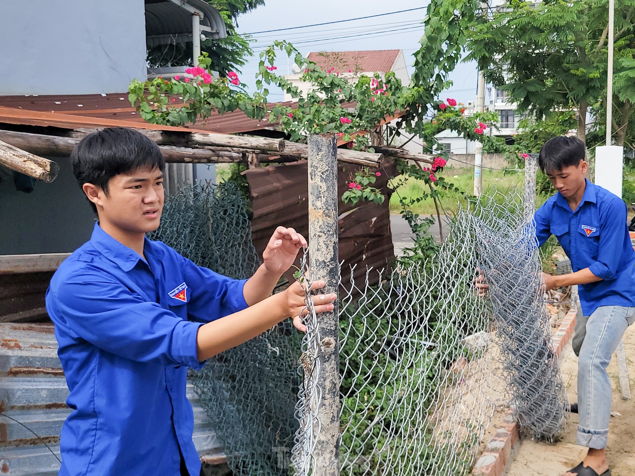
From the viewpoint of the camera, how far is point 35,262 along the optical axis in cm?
326

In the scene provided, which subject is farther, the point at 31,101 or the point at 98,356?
the point at 31,101

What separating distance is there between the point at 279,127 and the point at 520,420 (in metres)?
3.04

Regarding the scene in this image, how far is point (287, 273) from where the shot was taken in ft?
14.8

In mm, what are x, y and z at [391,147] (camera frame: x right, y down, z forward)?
(677, -824, 5156)

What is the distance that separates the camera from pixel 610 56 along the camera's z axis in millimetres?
7670

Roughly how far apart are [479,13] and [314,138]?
1111cm

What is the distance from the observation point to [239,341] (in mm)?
1327

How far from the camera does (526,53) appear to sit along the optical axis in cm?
1097

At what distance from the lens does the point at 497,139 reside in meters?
5.80

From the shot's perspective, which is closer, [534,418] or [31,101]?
[534,418]

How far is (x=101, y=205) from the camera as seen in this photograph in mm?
1502

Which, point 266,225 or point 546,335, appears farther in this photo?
point 266,225

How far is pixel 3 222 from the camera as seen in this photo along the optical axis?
213 inches

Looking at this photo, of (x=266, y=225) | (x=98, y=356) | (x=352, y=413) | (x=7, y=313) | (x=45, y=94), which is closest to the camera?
(x=98, y=356)

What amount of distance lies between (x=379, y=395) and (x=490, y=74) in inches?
368

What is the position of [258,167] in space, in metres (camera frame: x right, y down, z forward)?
(-0.46, -0.55, 4.44)

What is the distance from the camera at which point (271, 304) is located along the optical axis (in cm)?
133

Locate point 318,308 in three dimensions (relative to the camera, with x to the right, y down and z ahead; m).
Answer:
(0.00, 0.18, 1.42)

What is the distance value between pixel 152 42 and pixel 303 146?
10.2 metres

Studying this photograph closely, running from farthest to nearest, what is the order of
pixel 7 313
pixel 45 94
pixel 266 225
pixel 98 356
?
pixel 45 94, pixel 266 225, pixel 7 313, pixel 98 356

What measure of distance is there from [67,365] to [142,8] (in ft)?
25.3

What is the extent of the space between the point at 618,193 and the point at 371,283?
8.64 ft
